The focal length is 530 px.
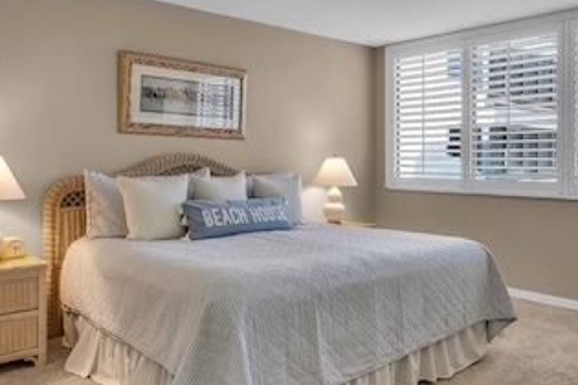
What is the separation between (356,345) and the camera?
259 centimetres

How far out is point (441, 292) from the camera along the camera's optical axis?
3.02m

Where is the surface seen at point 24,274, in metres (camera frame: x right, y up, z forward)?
(-1.52, -0.46, 3.05)

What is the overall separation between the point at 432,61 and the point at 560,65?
1.29 meters

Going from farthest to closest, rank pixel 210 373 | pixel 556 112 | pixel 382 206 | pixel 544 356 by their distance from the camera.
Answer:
pixel 382 206 → pixel 556 112 → pixel 544 356 → pixel 210 373

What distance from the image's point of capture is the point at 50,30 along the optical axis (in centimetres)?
357

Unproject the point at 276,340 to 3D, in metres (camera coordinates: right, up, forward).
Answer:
(-0.06, -0.62, 2.29)

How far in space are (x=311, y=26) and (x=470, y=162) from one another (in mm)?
2000

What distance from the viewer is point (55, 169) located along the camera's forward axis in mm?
3653

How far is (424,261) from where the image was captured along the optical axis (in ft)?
9.76

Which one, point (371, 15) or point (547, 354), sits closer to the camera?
point (547, 354)

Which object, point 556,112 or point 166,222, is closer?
point 166,222

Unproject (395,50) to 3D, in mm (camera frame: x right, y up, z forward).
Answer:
(1148, 1544, 5612)

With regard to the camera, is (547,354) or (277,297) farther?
(547,354)

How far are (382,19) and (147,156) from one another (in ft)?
7.73

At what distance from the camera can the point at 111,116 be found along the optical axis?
3890mm

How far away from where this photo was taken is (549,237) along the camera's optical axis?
4.54 meters

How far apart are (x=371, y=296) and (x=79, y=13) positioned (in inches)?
111

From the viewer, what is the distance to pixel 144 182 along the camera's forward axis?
3.54 m

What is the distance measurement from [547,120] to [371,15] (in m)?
1.75

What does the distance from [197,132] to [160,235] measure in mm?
1193

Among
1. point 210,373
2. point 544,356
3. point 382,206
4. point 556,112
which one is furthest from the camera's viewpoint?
point 382,206

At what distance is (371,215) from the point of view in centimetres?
596
